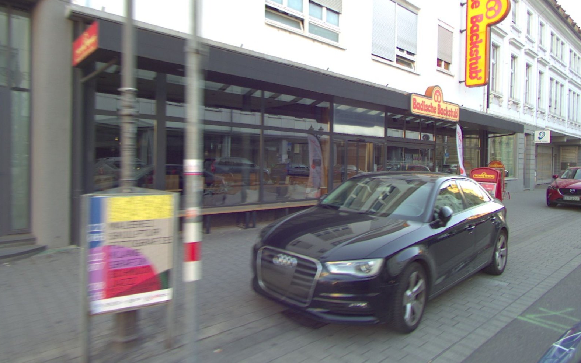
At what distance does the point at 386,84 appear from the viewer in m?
11.0

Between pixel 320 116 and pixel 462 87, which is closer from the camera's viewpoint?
pixel 320 116

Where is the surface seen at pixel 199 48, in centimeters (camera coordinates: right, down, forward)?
(-47, -66, 184)

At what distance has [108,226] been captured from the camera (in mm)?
6248

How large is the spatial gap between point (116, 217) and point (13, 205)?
1.61 m

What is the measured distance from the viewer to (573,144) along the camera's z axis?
1357 inches

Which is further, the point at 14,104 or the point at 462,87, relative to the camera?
the point at 462,87

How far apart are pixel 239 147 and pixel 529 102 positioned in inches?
692

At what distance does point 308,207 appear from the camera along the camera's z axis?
450 cm

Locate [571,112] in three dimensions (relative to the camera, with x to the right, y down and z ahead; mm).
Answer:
(21009, -5037, 28435)

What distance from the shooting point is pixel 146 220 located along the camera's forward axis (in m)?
6.82

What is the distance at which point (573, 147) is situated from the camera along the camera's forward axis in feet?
113

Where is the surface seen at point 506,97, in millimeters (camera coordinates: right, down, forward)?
(10889, -4084, 18947)

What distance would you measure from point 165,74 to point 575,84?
3336cm

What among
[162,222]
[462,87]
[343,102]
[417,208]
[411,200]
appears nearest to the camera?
[417,208]

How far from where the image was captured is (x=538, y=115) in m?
22.8

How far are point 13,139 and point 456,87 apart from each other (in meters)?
15.1

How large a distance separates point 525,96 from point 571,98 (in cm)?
1091

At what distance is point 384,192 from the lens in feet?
14.9

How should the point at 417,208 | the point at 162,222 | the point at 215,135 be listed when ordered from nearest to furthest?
the point at 417,208
the point at 162,222
the point at 215,135

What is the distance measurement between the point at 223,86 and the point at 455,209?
21.1 feet

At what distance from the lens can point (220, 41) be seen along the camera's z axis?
6.15ft

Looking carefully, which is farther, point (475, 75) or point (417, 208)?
point (475, 75)
